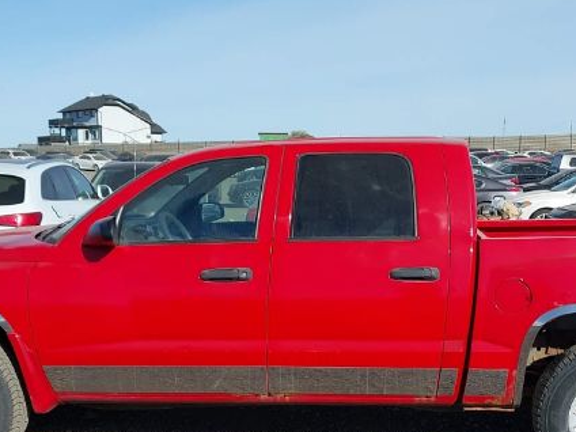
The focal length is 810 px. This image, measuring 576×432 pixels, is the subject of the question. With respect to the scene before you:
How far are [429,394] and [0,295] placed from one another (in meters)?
2.38

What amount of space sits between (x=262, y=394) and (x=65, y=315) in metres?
1.14

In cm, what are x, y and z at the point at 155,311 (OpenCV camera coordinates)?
(-70, 51, 432)

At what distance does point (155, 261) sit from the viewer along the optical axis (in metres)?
4.36

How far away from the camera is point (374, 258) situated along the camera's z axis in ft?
13.7

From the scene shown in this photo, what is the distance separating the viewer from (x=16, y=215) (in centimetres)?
855

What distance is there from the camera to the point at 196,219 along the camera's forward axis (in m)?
4.49

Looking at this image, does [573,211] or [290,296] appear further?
[573,211]

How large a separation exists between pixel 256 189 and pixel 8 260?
56.0 inches

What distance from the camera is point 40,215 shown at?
869cm

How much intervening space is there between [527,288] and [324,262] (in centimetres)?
105

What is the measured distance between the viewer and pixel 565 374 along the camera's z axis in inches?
158

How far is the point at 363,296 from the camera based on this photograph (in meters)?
4.15

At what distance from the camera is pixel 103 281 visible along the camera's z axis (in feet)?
14.4

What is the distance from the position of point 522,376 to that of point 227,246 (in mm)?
1701

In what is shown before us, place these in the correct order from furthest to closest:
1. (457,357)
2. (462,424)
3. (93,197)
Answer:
1. (93,197)
2. (462,424)
3. (457,357)

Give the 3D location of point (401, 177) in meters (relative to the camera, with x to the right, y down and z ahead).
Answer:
(0.61, -0.21, 4.32)

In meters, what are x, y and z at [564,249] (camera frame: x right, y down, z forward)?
(1.42, 0.17, 4.06)

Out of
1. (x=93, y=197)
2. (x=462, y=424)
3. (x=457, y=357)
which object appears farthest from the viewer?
(x=93, y=197)

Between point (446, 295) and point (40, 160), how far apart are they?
673cm

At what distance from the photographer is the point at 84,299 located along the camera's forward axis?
4397 mm

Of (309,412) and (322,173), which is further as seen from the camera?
(309,412)

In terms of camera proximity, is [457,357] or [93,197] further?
[93,197]
